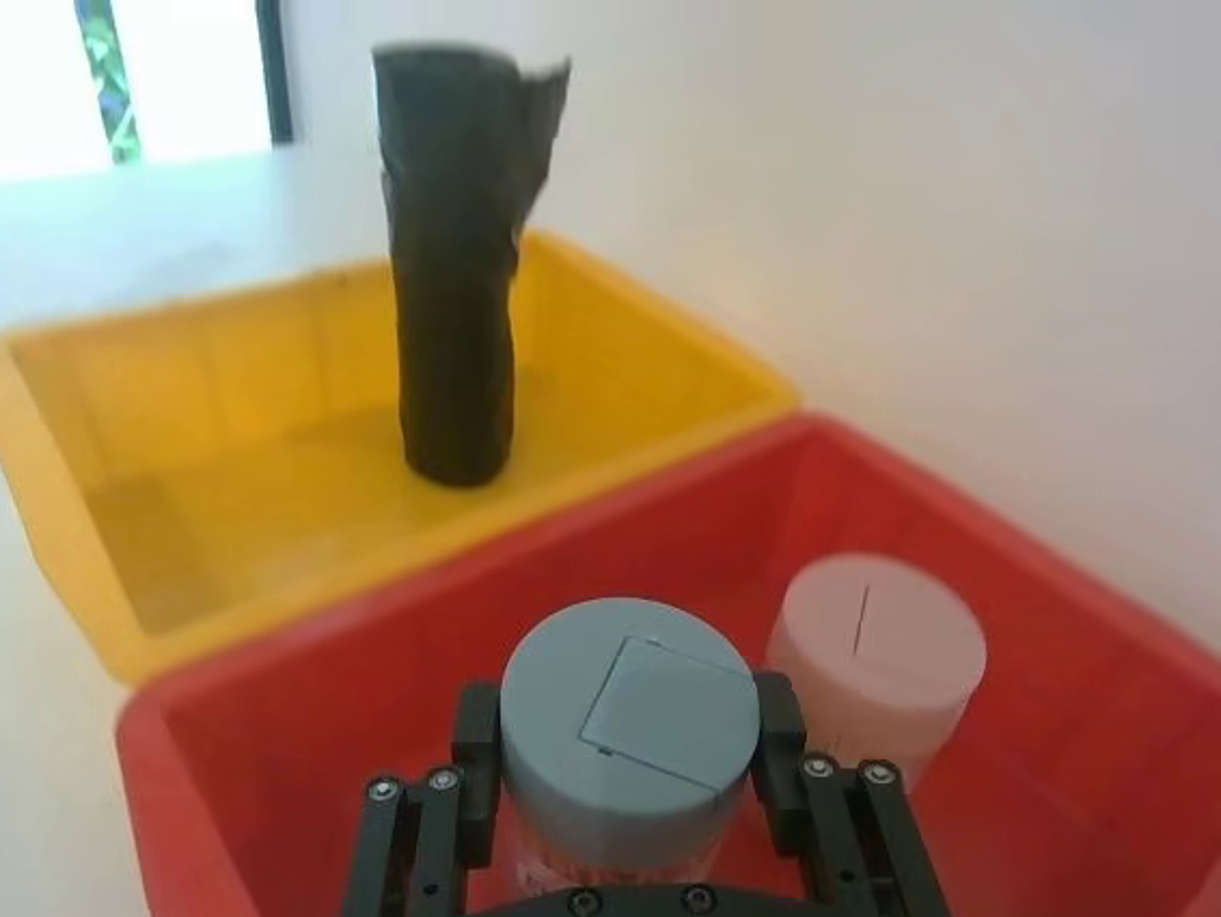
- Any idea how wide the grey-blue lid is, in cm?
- 4.6 centimeters
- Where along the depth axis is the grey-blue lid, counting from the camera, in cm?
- 15.9 centimeters
